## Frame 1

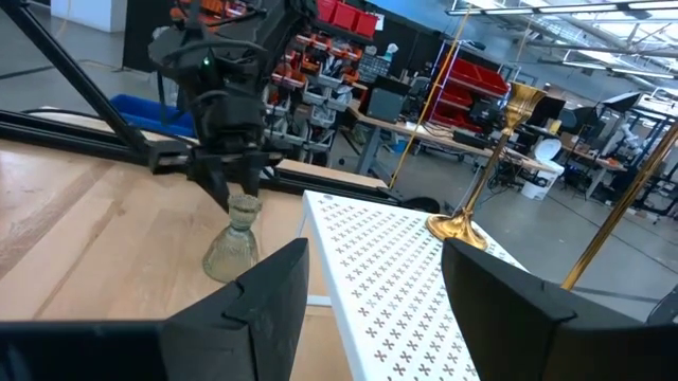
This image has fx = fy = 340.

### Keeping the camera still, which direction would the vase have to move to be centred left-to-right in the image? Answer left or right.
right

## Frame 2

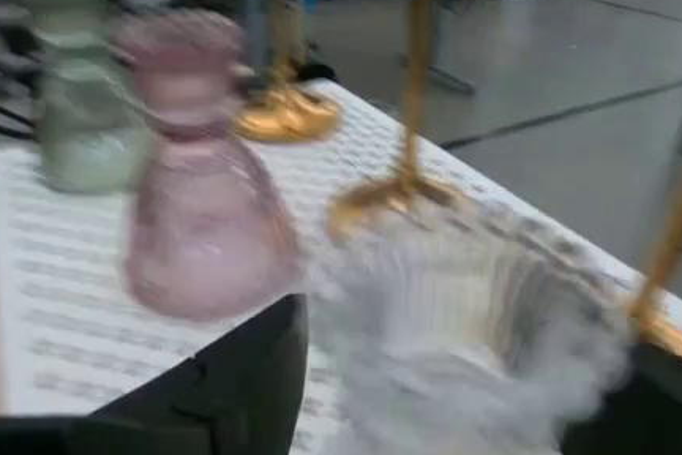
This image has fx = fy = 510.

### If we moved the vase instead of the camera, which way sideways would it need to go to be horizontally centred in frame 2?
right

